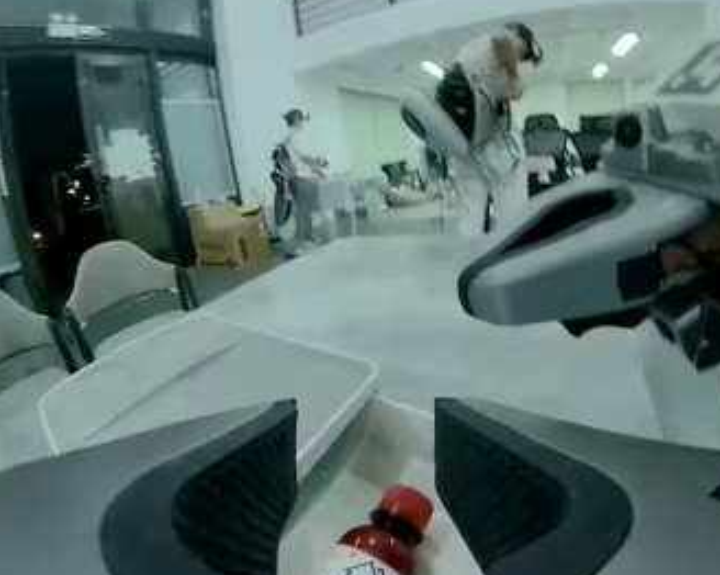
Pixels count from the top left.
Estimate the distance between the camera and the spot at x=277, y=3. Approximately 3.80 m.
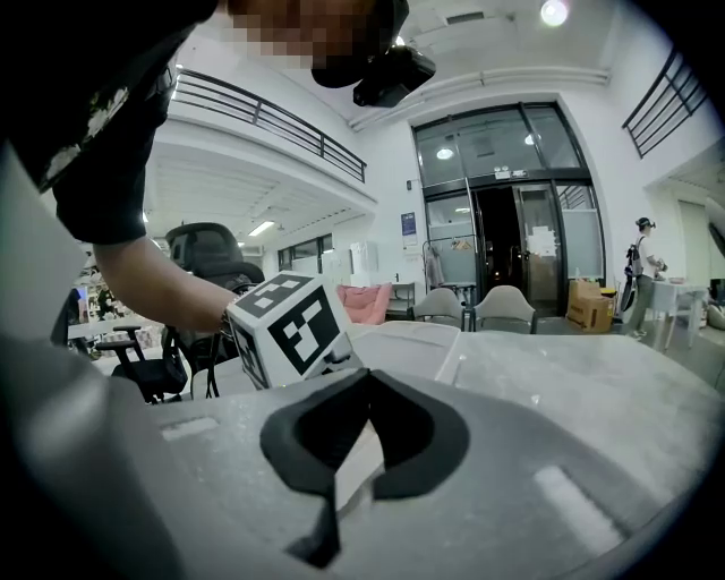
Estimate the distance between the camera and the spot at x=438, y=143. Approximately 3.07 m.
